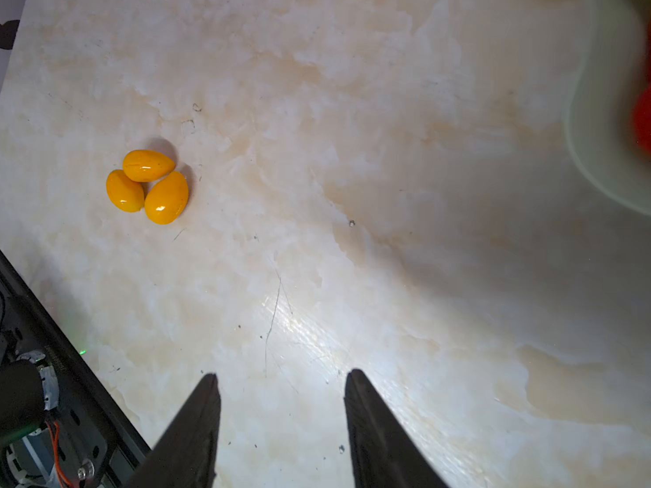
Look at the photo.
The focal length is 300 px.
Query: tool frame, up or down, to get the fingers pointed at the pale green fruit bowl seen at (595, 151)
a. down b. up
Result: b
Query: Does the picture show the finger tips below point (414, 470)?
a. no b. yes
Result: a
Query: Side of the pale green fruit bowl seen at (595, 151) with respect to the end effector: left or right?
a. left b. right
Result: b
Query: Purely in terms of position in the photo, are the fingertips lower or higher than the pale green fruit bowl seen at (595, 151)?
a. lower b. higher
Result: a
